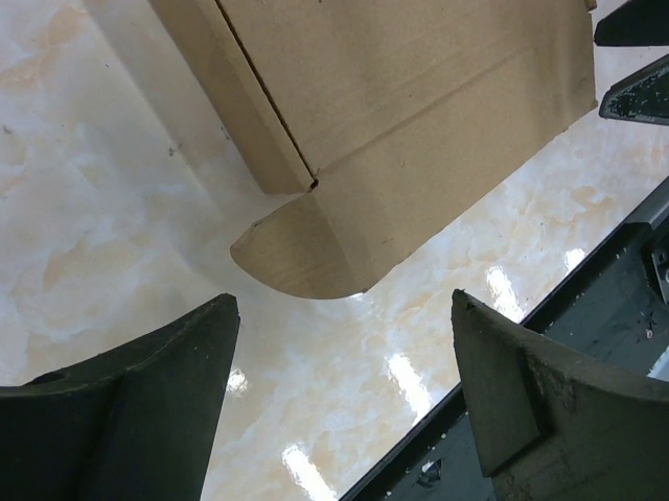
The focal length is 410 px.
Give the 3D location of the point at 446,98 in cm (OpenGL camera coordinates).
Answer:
(4.3, 6.2, -16.5)

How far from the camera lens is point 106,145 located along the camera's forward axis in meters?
0.157

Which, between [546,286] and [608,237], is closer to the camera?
[546,286]

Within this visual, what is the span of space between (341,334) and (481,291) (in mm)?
100

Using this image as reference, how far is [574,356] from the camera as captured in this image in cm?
8.8

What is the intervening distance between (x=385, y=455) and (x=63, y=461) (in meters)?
0.207

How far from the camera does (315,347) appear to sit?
0.207m

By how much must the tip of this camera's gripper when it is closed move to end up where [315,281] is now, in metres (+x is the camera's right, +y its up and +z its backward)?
(-0.010, 0.008, -0.009)

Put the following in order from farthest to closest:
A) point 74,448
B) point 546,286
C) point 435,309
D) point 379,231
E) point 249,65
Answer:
point 546,286, point 435,309, point 379,231, point 249,65, point 74,448

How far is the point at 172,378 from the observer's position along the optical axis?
94 millimetres

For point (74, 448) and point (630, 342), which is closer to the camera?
point (74, 448)

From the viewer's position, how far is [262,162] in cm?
15.9

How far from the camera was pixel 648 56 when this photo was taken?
0.315 m

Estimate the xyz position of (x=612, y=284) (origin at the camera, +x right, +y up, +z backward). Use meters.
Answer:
(0.214, -0.026, -0.318)

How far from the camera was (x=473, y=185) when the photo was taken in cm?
18.1

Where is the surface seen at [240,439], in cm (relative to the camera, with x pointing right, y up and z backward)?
(-4.7, -9.0, -19.4)

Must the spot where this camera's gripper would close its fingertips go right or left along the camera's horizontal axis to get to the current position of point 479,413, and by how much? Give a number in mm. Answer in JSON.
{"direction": "right", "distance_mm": 39}

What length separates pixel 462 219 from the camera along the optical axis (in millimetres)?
243

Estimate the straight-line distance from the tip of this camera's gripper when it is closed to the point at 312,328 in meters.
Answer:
0.061

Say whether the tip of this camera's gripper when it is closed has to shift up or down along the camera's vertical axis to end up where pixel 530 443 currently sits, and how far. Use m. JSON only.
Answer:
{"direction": "down", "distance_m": 0.021}

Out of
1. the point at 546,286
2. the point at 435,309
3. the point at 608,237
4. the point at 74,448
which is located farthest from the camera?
the point at 608,237

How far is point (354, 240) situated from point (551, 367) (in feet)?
0.287

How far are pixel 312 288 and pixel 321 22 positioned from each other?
0.095 metres

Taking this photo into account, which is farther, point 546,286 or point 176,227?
point 546,286

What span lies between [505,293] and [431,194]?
5.16 inches

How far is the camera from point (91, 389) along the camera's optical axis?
65 mm

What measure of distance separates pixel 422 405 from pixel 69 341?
0.186 metres
